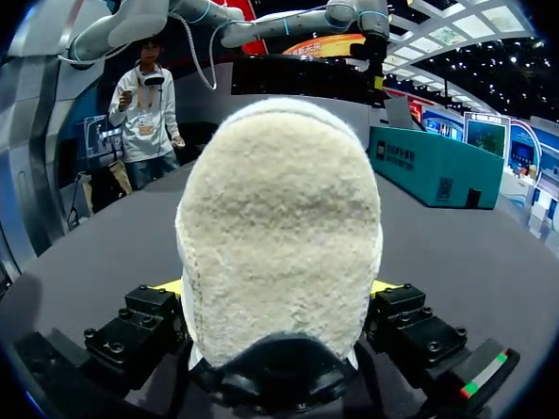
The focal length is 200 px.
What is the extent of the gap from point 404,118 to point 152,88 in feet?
4.752

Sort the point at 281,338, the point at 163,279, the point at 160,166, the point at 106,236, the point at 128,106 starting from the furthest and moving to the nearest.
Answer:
the point at 160,166
the point at 128,106
the point at 106,236
the point at 163,279
the point at 281,338

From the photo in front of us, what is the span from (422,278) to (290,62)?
8.950 ft

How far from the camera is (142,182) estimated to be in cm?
109.0

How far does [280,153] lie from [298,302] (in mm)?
41

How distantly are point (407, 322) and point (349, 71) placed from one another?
286.5 cm

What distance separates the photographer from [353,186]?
54mm

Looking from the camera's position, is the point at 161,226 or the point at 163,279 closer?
the point at 163,279

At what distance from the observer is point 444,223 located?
0.247 metres

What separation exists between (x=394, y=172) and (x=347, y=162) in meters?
0.486

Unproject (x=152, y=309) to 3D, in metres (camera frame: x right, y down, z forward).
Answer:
(-0.050, 0.040, 0.060)

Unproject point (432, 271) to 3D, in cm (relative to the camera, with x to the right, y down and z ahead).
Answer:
(15.7, 6.4, 15.4)

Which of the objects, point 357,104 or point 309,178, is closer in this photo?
point 309,178

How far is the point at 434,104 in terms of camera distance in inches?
159.82

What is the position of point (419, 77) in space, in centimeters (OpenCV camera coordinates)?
(415.7, -383.8, 380.2)

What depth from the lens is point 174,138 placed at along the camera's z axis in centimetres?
124.1

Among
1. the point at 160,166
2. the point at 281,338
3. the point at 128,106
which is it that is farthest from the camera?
the point at 160,166

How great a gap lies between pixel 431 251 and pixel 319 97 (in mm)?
2526

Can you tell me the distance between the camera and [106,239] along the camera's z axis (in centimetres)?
18.7

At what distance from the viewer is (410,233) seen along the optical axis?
0.735 feet

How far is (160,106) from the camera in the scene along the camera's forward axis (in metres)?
1.059

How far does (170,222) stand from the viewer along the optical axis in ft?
0.796

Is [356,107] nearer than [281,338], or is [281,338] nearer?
[281,338]
